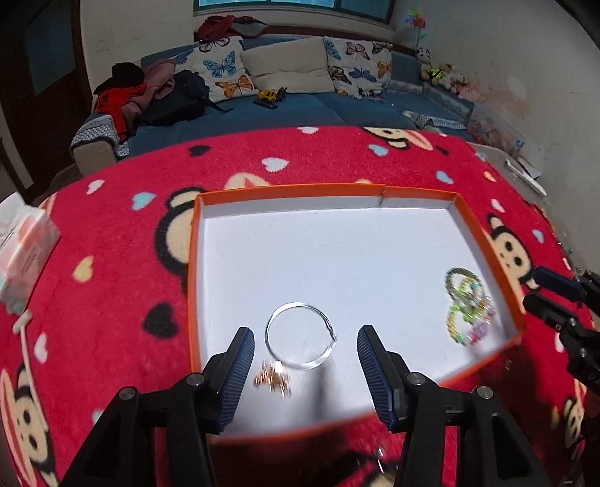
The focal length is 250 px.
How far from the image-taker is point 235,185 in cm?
25.9

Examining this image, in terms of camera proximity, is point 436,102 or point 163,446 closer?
point 163,446

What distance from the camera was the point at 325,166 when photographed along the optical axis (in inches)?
11.60

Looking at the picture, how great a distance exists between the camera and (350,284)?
7.78 inches

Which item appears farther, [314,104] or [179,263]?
[314,104]

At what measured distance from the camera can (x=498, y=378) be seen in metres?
0.155

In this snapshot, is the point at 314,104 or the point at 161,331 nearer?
the point at 161,331

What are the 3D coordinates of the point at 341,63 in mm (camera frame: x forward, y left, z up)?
(1355, -272, 1264)

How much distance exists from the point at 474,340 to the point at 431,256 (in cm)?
9.8

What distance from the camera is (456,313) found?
7.54 inches

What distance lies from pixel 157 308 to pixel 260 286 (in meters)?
0.089

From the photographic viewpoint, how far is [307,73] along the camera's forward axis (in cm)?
136.1

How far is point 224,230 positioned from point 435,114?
1898 millimetres

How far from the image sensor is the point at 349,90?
144.0cm

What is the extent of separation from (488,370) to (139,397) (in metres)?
0.270

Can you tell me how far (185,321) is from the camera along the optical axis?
0.167 meters

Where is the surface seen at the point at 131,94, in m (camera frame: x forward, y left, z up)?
(0.821, 0.820, 0.760)

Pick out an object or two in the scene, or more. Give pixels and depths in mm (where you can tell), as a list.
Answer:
- tray (289, 189): 219 mm
- small gold chain (272, 379)
- silver hoop (301, 335)
